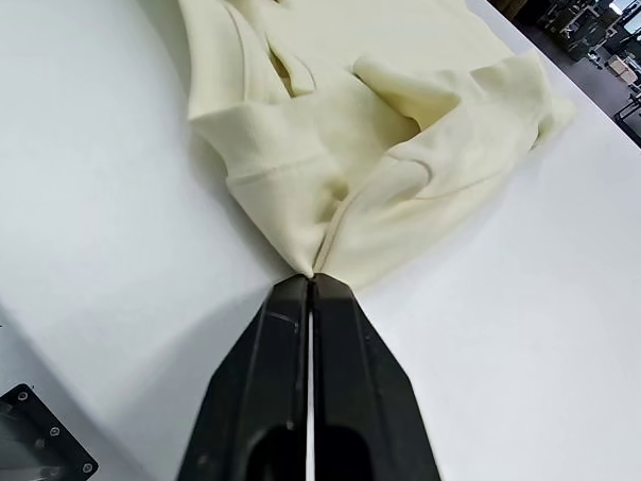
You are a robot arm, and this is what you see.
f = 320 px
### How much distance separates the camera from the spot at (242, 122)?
Roughly 9.8 cm from the viewpoint.

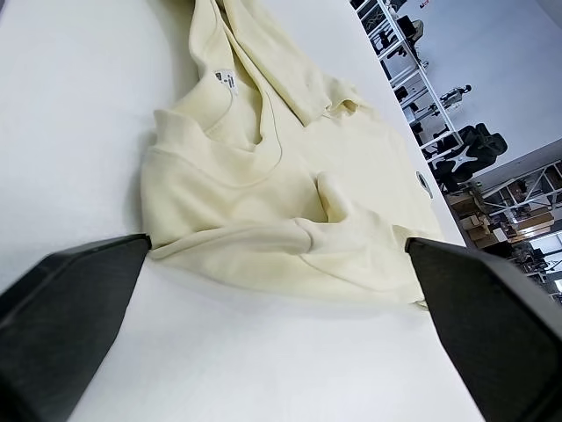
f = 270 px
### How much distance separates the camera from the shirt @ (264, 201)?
Roughly 14.6 cm from the viewpoint.

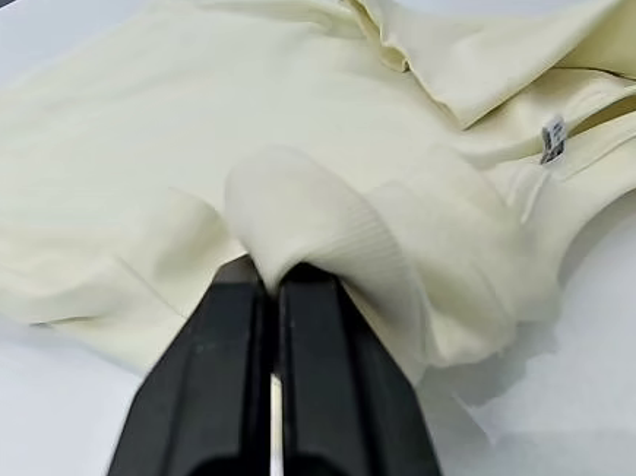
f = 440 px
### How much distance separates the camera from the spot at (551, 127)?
Roughly 19.0 cm from the viewpoint.

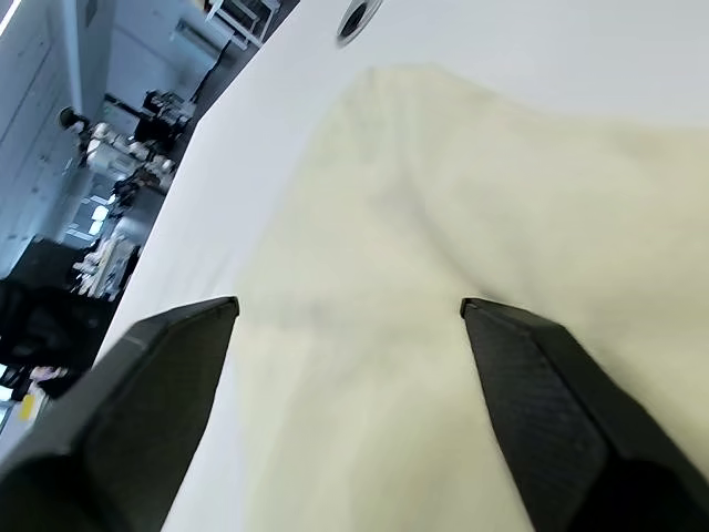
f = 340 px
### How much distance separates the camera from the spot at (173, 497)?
Roughly 7.0 cm from the viewpoint.

